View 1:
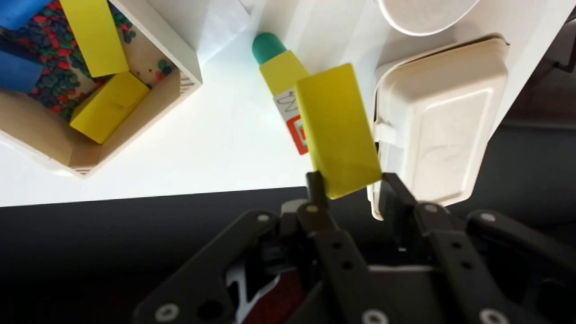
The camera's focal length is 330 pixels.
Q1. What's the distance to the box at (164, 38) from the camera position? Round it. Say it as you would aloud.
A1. twenty-five centimetres

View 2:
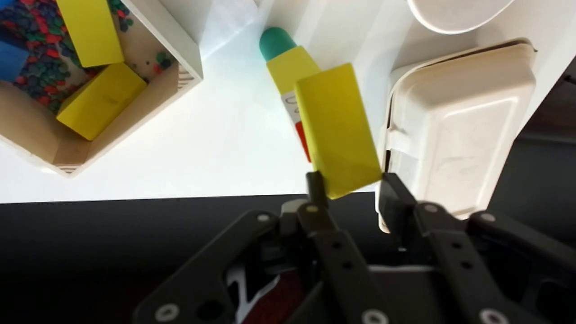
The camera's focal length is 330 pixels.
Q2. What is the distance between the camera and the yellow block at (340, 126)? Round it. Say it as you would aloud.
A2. sixteen centimetres

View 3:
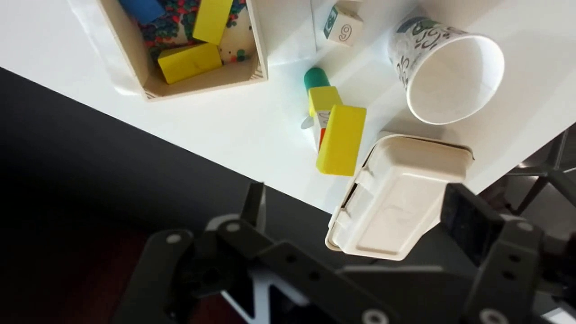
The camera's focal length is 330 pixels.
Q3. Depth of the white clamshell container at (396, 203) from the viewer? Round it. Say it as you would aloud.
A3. forty-seven centimetres

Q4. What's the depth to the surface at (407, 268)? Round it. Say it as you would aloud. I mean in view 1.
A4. ten centimetres

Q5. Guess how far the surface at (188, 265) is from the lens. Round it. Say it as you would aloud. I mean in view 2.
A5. ten centimetres

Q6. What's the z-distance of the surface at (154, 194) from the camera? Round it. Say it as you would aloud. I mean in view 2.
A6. thirty-seven centimetres

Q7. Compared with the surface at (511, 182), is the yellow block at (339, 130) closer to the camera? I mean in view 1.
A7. yes

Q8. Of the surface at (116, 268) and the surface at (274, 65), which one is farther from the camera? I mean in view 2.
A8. the surface at (116, 268)

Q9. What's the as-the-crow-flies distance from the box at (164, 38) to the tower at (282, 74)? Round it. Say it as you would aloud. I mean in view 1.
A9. nine centimetres

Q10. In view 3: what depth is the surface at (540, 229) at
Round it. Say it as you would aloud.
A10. eleven centimetres

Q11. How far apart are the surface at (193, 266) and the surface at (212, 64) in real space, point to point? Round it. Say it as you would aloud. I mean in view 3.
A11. thirty-three centimetres

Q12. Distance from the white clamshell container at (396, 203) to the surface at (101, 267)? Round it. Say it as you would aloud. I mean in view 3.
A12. seventy-two centimetres

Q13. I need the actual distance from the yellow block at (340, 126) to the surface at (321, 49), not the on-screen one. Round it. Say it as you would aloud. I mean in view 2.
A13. eighteen centimetres

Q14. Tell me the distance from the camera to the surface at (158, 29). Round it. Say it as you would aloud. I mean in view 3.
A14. thirty-seven centimetres

